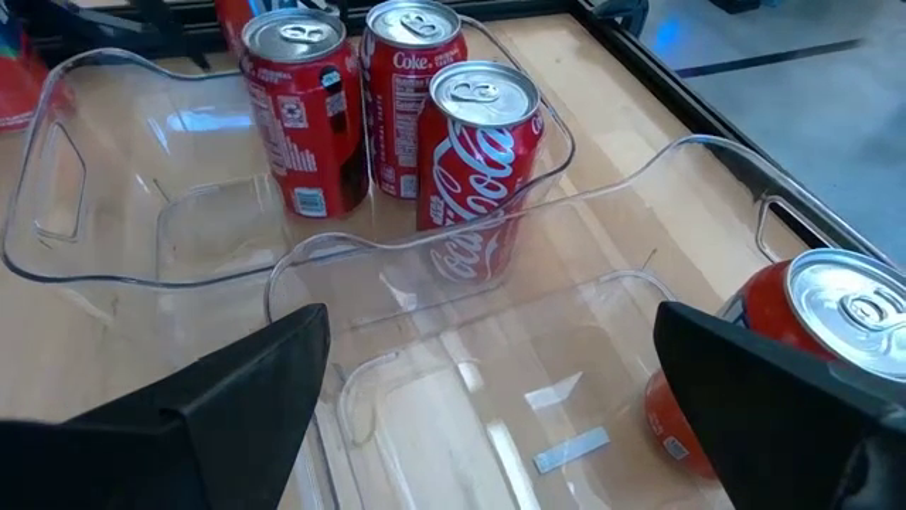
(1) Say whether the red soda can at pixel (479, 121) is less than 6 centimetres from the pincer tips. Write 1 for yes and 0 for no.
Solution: 0
